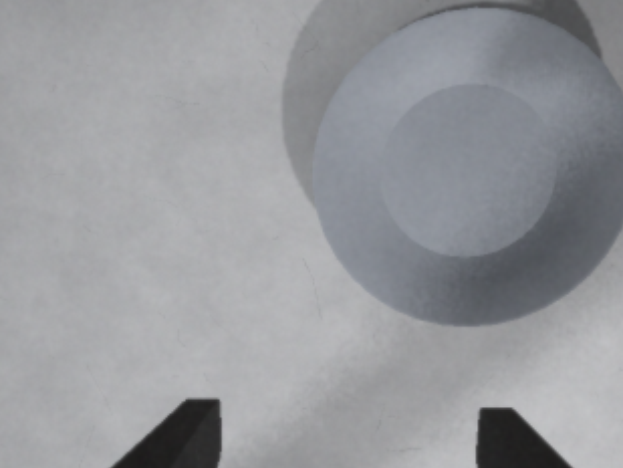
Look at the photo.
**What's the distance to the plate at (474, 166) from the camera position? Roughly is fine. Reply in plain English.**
The plate at (474, 166) sits about 386 mm away.

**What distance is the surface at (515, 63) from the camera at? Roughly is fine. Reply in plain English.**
It's about 361 mm away.

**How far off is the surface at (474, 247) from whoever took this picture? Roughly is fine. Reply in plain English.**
It's 400 mm away.

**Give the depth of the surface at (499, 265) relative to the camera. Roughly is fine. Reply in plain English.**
That's 398 mm.

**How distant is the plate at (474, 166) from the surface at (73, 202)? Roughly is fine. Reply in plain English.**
roughly 276 mm

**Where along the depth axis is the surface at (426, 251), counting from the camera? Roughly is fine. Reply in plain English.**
Somewhere near 404 mm.

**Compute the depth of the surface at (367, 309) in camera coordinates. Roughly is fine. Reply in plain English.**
Roughly 425 mm from the viewpoint.

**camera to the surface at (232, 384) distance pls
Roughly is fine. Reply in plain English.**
Its depth is about 452 mm.

